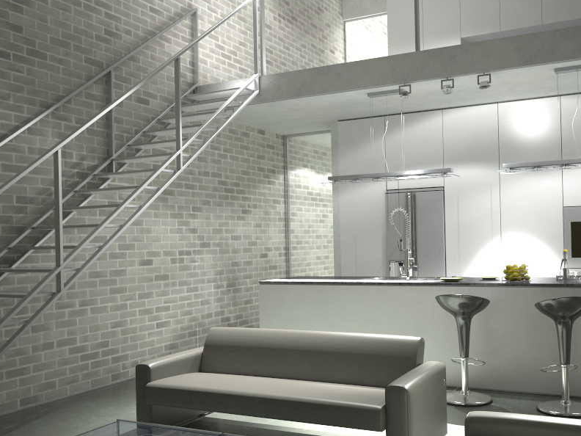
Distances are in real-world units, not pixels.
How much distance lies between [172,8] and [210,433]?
5381 mm

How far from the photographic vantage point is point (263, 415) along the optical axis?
416cm

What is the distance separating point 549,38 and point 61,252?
4.66 metres

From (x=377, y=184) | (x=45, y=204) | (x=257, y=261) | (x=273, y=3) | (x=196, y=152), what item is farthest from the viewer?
(x=273, y=3)

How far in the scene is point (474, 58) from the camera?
633cm

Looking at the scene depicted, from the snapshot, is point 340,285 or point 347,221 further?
point 347,221

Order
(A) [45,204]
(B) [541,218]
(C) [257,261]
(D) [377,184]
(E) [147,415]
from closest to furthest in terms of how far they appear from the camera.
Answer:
1. (E) [147,415]
2. (A) [45,204]
3. (B) [541,218]
4. (D) [377,184]
5. (C) [257,261]

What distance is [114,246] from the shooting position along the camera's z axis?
22.0 feet

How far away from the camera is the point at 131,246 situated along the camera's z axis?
6920mm

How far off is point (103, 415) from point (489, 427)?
3468mm

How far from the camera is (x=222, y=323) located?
326 inches

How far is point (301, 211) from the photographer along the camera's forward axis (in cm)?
967

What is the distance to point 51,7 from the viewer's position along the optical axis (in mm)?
6145

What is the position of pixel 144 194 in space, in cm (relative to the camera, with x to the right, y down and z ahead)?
(-157, -25, 713)

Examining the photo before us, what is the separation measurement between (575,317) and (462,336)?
93 centimetres

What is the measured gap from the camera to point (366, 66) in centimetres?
688

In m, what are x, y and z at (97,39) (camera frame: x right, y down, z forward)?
(-1.92, -1.78, 6.63)

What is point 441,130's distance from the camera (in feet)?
26.2

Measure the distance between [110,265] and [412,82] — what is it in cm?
359

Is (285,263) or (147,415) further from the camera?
(285,263)

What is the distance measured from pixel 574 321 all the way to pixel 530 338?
403 mm

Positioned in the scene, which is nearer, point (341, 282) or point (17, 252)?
point (17, 252)

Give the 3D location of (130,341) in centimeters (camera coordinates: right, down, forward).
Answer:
(-167, 129, 684)
